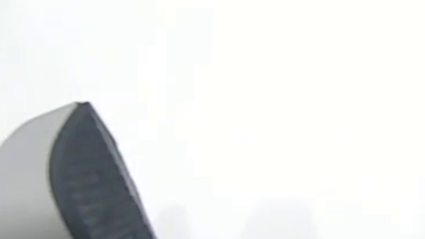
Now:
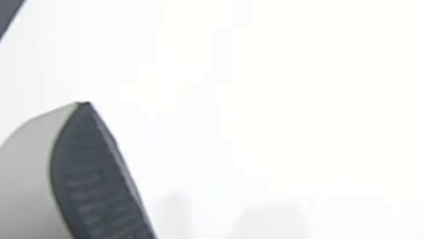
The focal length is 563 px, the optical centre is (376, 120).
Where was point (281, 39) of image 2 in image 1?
[141, 49]
